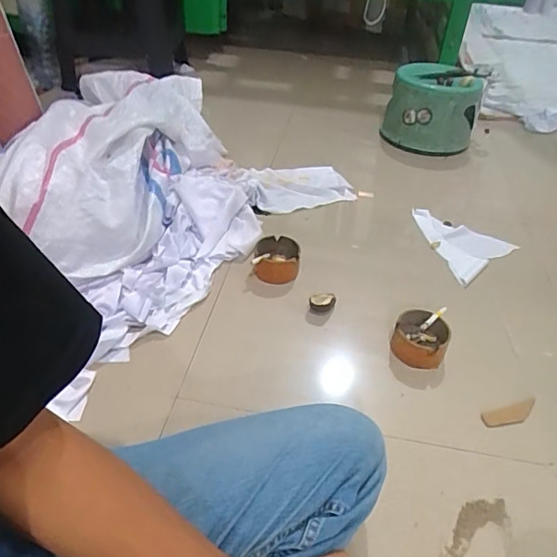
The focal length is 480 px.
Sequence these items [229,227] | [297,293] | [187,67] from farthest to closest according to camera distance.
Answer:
[187,67], [229,227], [297,293]

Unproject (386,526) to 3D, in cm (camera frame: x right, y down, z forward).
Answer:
(12.3, 28.1, 54.6)

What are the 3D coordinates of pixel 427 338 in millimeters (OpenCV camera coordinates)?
(237, 95, 767)

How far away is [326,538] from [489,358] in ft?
1.46

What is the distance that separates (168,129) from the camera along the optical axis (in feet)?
3.47

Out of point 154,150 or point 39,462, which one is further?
point 154,150

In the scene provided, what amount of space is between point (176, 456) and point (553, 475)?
48.1 cm

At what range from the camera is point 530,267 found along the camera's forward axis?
965mm

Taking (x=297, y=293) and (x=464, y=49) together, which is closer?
(x=297, y=293)

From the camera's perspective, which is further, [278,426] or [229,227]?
[229,227]

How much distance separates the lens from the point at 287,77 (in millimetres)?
1774

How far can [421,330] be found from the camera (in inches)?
30.23

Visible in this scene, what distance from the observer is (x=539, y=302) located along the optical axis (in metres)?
0.87

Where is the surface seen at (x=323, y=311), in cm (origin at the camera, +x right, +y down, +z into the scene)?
(7.6, 5.5, 81.0)

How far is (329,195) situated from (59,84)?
1168 mm

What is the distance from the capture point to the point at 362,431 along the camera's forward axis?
50.3cm

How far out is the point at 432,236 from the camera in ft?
3.31

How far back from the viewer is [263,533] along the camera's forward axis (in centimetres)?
43.0

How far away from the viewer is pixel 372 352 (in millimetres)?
756

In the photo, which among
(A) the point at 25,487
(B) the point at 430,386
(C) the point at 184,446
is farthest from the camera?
(B) the point at 430,386

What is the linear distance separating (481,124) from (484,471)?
4.350 ft

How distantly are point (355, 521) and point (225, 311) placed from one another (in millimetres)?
429

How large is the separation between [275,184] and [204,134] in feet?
0.70
